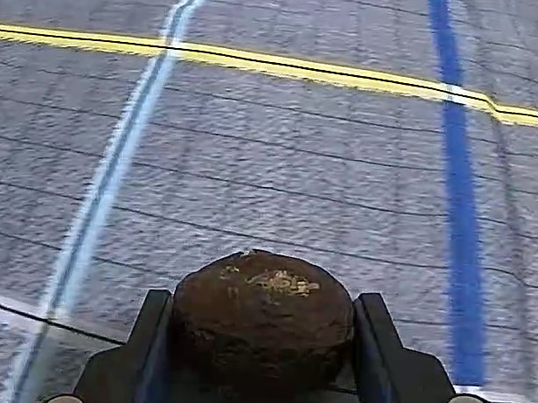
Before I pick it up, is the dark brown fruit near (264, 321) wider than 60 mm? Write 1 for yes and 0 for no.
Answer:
0
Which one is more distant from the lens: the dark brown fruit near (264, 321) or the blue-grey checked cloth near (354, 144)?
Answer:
The blue-grey checked cloth
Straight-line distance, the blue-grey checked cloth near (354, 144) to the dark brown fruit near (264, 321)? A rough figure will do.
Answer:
8 cm
